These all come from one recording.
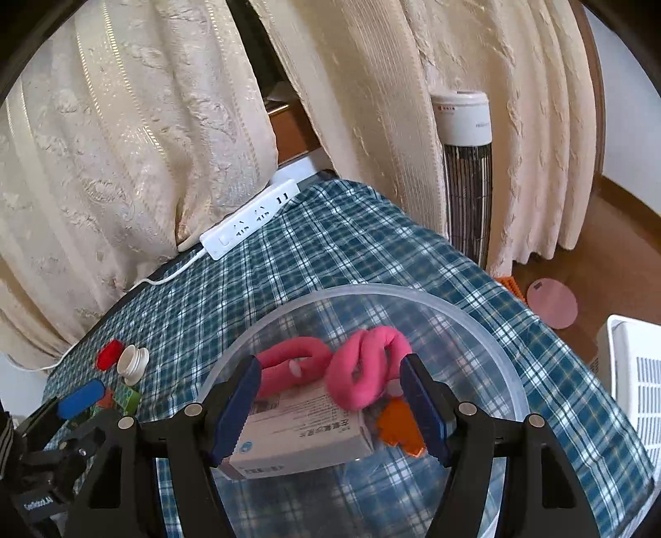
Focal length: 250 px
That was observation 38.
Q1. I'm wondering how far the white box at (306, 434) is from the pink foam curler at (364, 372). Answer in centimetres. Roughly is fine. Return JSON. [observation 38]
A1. {"estimate_cm": 5}

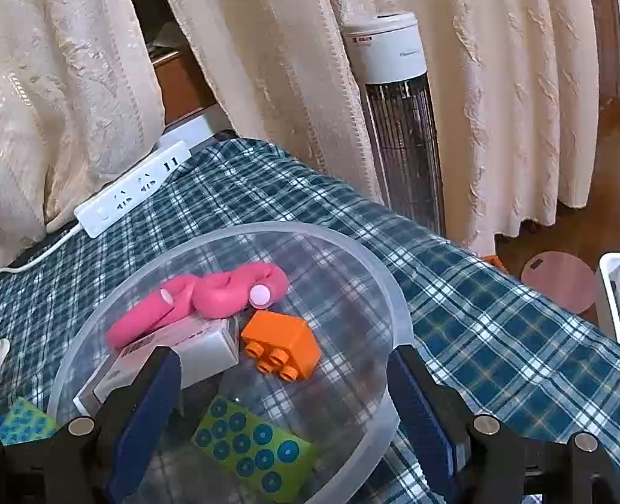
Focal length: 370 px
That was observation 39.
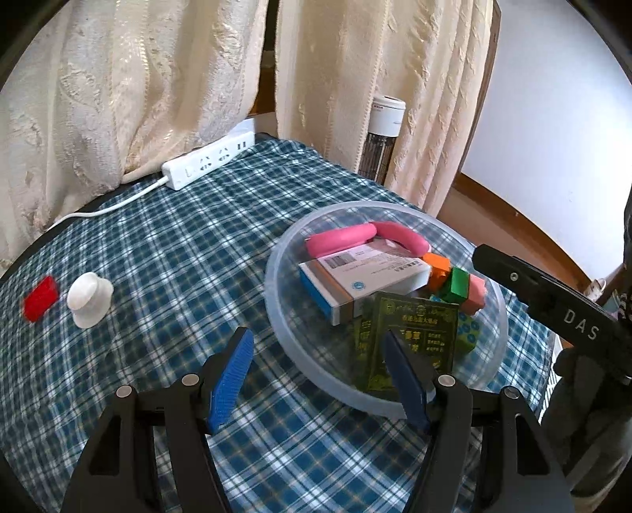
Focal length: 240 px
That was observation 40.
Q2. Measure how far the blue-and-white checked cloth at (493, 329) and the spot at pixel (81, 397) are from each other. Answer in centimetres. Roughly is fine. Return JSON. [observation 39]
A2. {"estimate_cm": 23}

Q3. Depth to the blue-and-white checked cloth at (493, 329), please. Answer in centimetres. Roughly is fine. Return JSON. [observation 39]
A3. {"estimate_cm": 18}

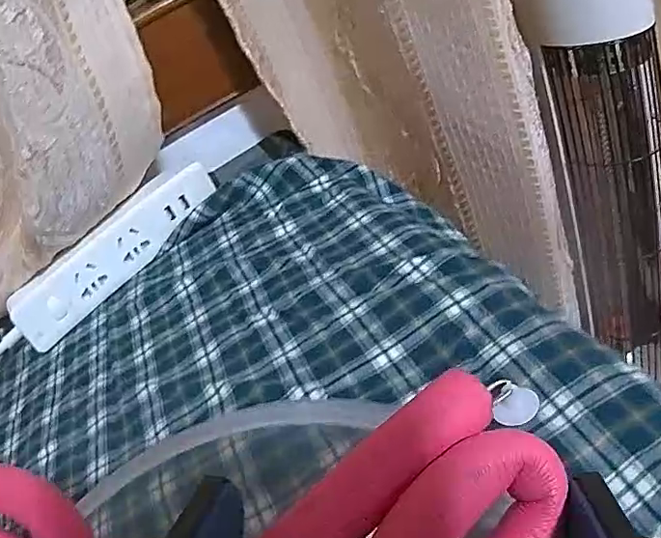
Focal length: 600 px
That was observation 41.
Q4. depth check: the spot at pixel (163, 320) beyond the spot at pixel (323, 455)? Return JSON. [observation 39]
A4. {"estimate": true}

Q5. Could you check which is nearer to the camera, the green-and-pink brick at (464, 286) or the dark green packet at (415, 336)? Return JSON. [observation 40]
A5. {"estimate": "dark green packet"}

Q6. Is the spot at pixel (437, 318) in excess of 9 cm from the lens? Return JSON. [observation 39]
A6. {"estimate": true}

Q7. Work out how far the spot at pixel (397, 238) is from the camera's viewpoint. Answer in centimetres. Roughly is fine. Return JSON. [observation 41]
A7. {"estimate_cm": 32}

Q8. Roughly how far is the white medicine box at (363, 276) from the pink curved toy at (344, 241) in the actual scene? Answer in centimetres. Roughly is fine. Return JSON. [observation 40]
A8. {"estimate_cm": 4}

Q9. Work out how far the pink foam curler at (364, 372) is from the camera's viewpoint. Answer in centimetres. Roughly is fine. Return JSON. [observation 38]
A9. {"estimate_cm": 13}

